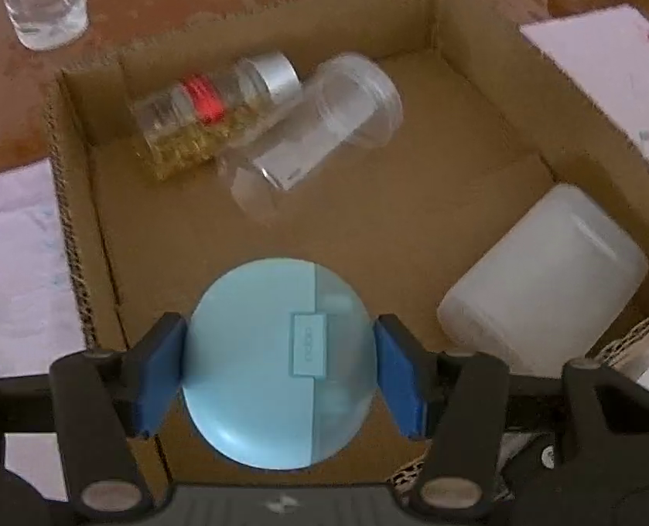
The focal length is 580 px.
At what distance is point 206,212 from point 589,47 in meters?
0.325

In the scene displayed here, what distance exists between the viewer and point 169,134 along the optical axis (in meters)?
0.268

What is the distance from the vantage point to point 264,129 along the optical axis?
10.19 inches

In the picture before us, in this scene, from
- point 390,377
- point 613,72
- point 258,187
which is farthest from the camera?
point 613,72

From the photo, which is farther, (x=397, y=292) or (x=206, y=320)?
(x=397, y=292)

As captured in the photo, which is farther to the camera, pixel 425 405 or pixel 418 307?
pixel 418 307

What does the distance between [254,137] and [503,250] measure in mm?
121

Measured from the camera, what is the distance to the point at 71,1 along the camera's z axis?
36.3 cm

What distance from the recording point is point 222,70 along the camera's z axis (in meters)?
0.287

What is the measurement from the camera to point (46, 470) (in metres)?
0.226

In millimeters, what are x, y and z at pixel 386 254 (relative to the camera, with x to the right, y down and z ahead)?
(31, -4, 284)

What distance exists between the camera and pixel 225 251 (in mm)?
280

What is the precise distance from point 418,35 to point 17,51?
302 mm

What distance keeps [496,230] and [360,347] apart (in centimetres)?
17.3

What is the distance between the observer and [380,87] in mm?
278

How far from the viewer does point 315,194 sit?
0.302 m

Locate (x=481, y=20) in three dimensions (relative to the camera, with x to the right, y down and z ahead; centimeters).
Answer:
(9.6, -14.1, 31.2)

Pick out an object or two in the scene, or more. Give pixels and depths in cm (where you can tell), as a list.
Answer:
- open cardboard box [482, 11]: 30.8 cm
- clear plastic jar [315, 135]
- white translucent container [544, 282]: 22.9 cm
- round light-blue case [281, 359]: 13.7 cm
- silver cap [278, 78]: 29.3 cm
